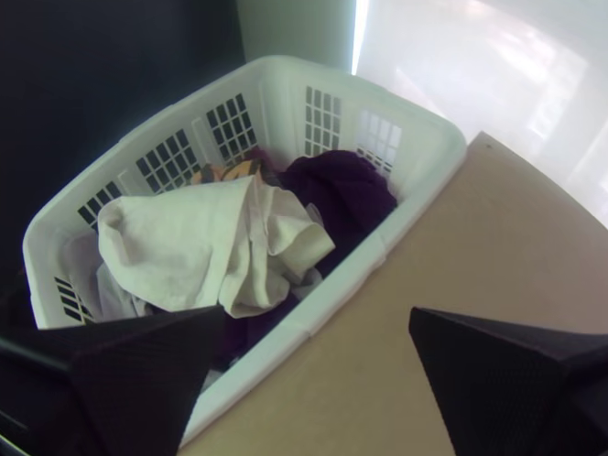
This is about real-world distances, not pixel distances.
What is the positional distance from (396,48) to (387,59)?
43 mm

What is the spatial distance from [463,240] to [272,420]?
9.92 inches

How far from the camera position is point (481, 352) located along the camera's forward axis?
0.064 m

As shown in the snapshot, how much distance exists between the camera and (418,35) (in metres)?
0.556

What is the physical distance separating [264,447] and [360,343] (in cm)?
12.0

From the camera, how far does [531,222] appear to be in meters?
0.306

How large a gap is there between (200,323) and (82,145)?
1116 mm

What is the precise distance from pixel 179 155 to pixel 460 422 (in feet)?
1.797

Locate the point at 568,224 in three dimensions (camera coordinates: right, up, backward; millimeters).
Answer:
(339, 7, -301)

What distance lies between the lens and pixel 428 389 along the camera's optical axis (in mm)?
223

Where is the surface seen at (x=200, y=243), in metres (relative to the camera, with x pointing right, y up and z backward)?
(-0.116, -0.017, -0.343)

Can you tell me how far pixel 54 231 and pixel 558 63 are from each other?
890mm

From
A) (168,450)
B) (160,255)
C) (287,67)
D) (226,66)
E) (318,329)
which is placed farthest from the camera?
(226,66)

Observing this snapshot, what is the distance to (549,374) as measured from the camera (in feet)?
0.133

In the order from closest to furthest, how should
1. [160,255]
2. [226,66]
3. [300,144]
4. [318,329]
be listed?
1. [318,329]
2. [160,255]
3. [300,144]
4. [226,66]

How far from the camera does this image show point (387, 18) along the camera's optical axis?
22.86 inches

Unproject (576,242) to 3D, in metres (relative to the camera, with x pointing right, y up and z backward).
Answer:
(0.340, -0.015, -0.286)

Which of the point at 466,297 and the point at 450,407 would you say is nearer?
the point at 450,407

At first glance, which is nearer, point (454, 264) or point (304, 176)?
point (454, 264)

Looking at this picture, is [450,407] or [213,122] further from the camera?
[213,122]

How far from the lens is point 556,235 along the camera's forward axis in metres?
0.294

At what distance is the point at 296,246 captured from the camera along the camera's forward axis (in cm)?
35.9

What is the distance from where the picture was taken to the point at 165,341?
2.74 inches
